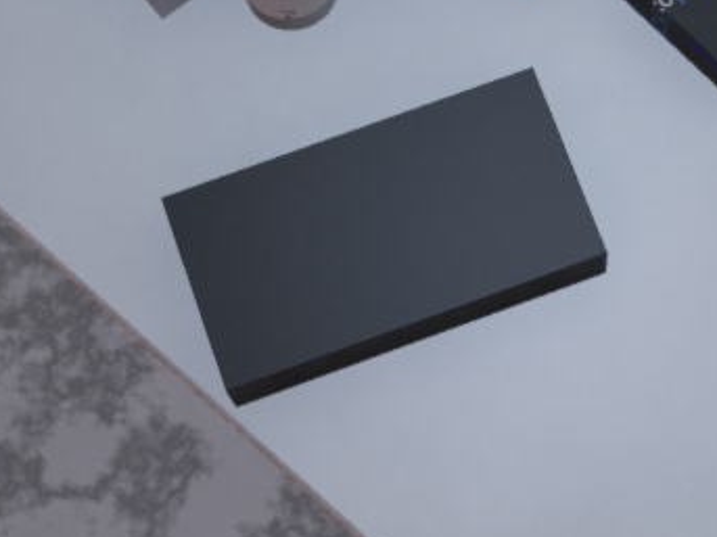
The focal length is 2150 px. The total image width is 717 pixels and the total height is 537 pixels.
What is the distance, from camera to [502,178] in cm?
100.1

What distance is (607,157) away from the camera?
1.03m

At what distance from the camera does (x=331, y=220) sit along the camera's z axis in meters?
1.00

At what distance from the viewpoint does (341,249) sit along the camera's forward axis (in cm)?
99.8

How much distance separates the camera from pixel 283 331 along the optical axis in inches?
38.96

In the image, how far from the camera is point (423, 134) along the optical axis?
101.0cm

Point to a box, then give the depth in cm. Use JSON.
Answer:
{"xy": [383, 237], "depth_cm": 99.8}

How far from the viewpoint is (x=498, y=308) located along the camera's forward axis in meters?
1.01

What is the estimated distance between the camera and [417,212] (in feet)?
3.28
